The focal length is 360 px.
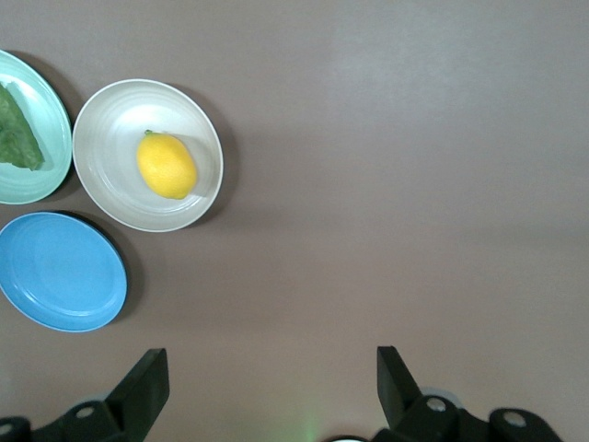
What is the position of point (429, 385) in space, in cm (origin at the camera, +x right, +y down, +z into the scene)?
(22.0, 27.0, 58.6)

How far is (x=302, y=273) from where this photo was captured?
1.752ft

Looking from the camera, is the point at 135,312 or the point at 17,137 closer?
the point at 17,137

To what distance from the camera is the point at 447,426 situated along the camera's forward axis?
0.094 m

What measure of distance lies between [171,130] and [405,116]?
305mm

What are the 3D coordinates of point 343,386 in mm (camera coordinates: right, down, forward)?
(79, 274, 594)

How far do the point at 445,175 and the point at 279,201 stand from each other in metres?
0.229

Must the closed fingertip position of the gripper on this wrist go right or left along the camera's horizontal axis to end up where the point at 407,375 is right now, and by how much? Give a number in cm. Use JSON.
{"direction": "right", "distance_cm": 4.9}

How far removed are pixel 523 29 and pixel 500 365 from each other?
19.15 inches

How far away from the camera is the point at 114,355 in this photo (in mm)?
598

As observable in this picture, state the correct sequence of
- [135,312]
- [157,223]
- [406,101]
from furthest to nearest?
[135,312] → [157,223] → [406,101]

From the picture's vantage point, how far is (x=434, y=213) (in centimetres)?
49.5

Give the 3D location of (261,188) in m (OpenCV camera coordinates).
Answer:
(-0.049, -0.047, 0.495)

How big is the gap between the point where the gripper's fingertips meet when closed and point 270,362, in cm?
45.7

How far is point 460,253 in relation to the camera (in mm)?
513

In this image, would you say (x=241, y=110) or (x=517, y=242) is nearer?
(x=241, y=110)

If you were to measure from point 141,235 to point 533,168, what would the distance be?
0.555 meters

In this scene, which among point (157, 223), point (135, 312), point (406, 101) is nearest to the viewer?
point (406, 101)

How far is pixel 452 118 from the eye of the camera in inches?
17.84

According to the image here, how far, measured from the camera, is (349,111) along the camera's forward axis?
45.7cm

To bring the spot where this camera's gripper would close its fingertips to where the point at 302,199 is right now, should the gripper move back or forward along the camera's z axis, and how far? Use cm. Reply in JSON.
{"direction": "forward", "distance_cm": 33.3}

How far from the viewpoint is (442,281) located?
1.732 feet

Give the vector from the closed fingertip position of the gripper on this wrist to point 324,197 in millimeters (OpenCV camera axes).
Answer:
(49, -94, 331)

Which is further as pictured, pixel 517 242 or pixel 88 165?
pixel 517 242

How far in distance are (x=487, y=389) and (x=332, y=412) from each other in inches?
10.24

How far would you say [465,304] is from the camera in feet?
1.766

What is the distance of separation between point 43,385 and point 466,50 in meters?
0.845
